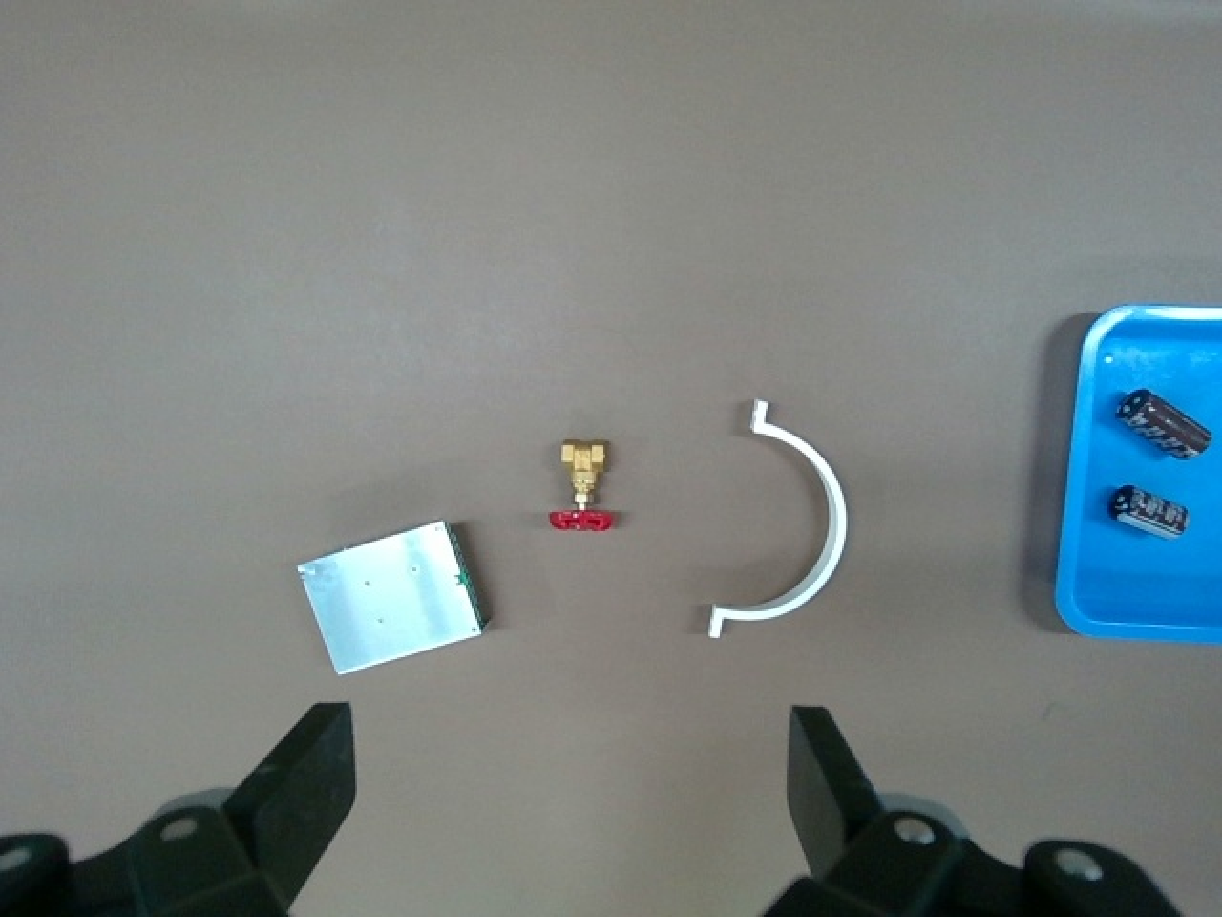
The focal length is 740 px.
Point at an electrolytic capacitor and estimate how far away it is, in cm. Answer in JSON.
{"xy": [1135, 507], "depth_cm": 56.5}
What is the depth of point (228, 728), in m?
0.663
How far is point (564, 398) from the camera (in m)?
0.617
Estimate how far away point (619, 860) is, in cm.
66.1
